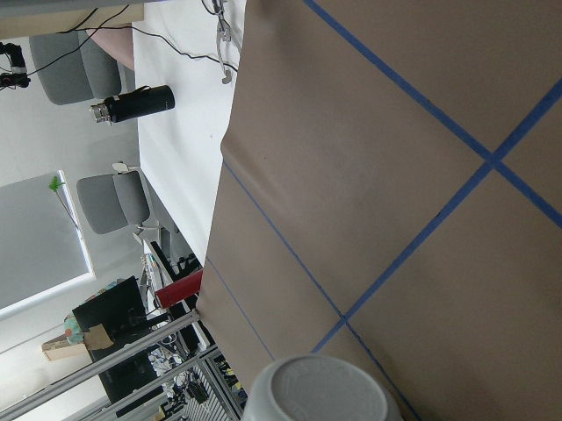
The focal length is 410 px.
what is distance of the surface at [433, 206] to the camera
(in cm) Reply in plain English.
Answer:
That's 45.5 cm.
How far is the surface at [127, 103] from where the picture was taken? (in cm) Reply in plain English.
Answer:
112.9 cm from the camera.
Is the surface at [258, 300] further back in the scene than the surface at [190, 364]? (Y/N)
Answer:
N
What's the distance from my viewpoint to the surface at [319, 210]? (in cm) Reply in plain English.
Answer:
That's 63.5 cm.
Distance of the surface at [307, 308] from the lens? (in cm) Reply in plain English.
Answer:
The camera is 78.3 cm from the surface at [307, 308].
